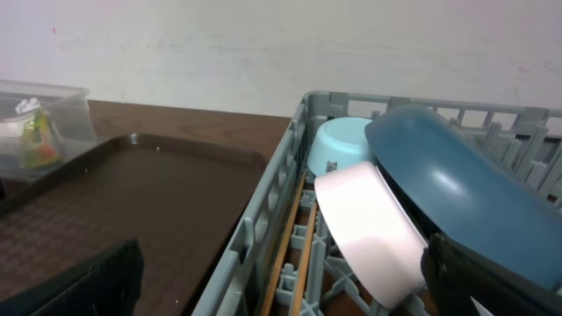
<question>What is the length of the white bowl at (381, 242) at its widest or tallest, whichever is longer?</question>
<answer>10.1 centimeters</answer>
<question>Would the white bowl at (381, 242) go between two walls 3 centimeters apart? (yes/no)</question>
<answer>no</answer>
